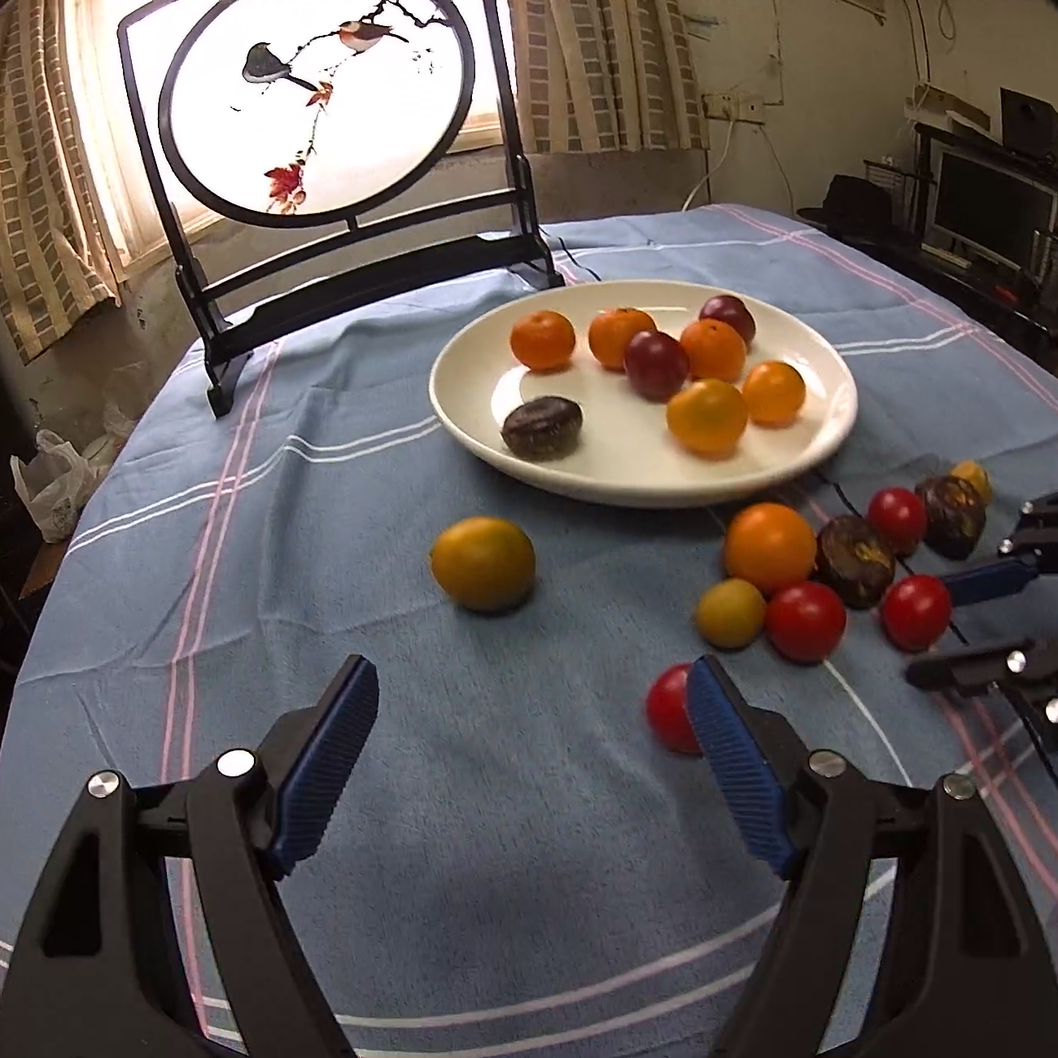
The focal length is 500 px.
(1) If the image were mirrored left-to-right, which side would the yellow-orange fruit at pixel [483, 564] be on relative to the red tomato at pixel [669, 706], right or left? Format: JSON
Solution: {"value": "right"}
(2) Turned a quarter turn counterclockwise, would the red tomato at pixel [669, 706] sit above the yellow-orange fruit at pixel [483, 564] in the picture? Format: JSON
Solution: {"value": "yes"}
